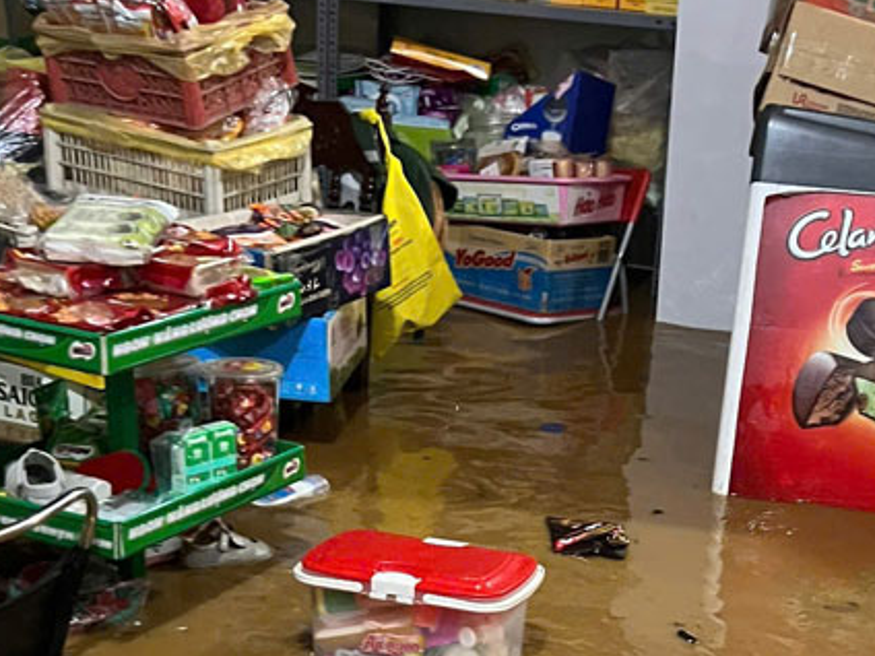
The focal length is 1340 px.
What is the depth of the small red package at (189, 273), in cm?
248.8
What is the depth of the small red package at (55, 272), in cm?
242.6
